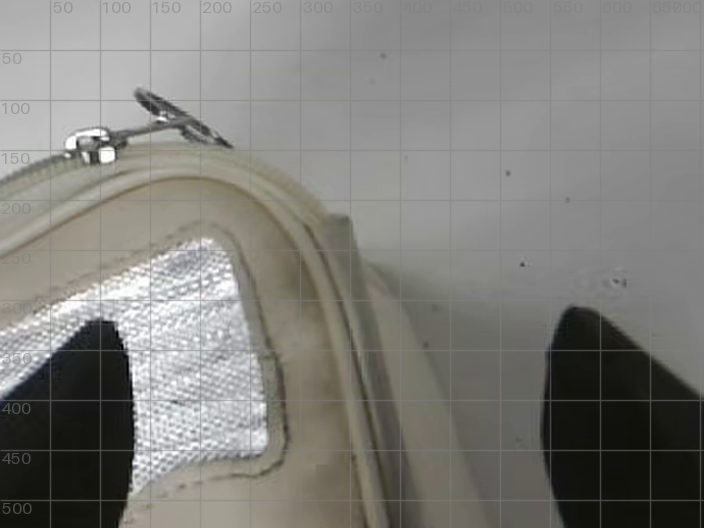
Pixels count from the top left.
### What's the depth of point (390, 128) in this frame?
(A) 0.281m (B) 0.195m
(A)

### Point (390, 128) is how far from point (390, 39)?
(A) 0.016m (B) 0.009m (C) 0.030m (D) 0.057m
(C)

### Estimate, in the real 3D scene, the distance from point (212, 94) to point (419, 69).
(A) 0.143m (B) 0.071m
(B)

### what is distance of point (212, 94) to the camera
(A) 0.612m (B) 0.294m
(B)

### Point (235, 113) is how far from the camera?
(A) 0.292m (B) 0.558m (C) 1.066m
(A)

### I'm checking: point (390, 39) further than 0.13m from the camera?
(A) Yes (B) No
(A)

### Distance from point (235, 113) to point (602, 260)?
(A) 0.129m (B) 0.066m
(A)

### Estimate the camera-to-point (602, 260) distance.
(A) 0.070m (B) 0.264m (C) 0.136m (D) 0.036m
(B)

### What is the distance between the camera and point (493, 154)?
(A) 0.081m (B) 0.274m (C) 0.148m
(B)

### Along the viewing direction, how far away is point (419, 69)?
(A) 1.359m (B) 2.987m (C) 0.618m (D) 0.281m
(D)

